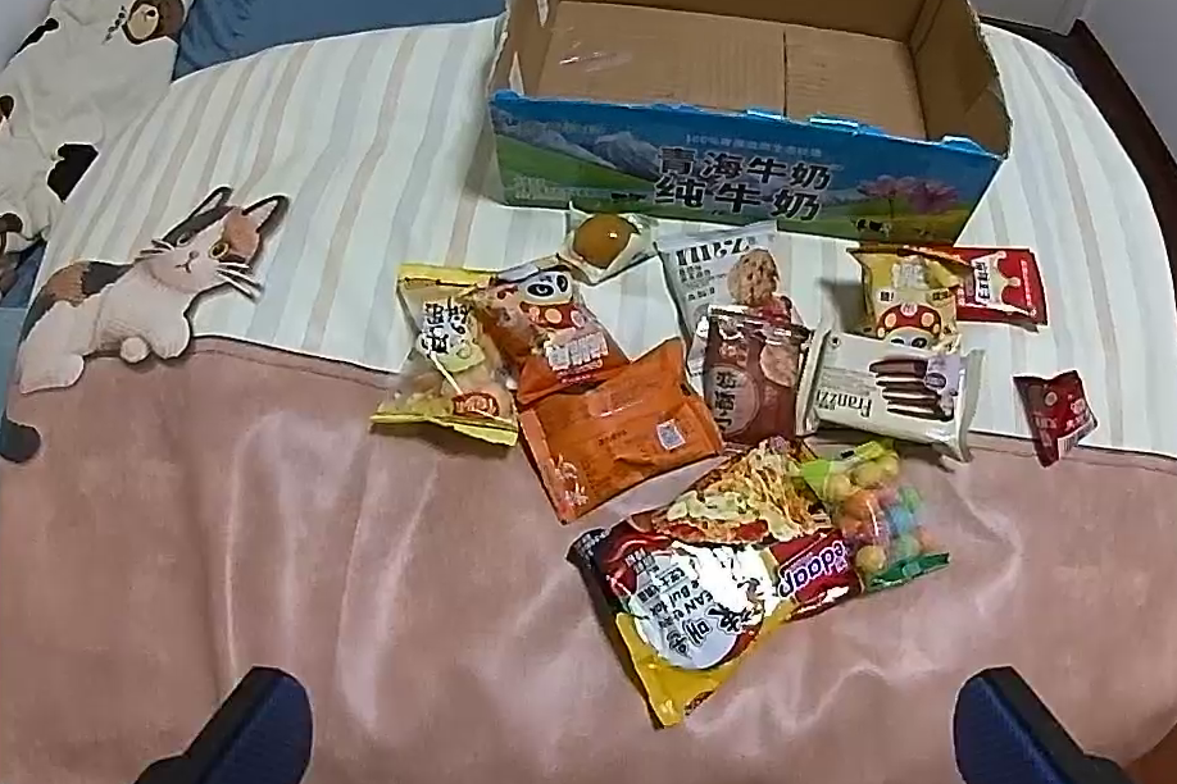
Question: If the orange packet at 639,423 and the small red packet at 1059,418 swapped places, on which side of the orange packet at 639,423 would the small red packet at 1059,418 then be in the image, left or right?
Answer: left

Question: If you stood in front of the camera facing into its lens, which hand would be on the side of the small red packet at 1059,418: right or left?
Answer: left

Question: Leave the leftmost of the two items and take the other. Which one gets taken, the orange packet at 639,423 or the large noodle packet at 454,377?
Answer: the orange packet

